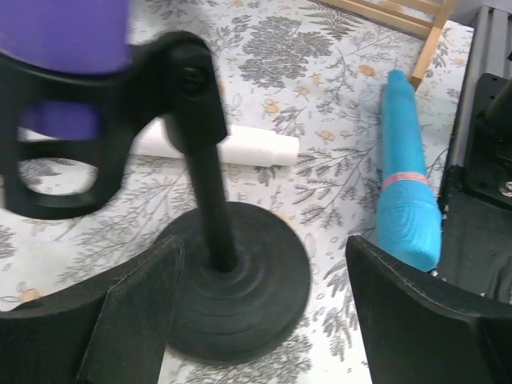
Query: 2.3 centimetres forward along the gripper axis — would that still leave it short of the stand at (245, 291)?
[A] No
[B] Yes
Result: [A]
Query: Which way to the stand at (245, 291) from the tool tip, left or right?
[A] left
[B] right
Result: [A]
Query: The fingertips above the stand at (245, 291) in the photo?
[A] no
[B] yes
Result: [B]
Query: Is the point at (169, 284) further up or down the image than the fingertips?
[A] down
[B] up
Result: [A]
